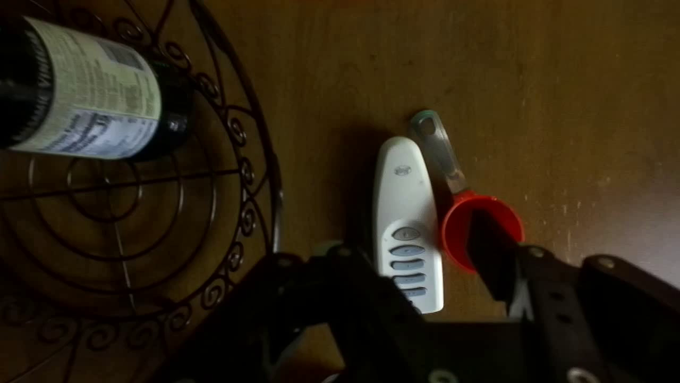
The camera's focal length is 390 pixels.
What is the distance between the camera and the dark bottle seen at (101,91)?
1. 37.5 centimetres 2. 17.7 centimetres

2

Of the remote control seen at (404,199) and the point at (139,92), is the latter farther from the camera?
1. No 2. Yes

1

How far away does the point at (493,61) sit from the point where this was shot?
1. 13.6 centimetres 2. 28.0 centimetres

2

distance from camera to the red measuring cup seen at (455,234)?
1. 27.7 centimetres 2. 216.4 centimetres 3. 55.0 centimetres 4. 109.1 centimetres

1

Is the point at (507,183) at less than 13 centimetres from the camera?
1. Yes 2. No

2

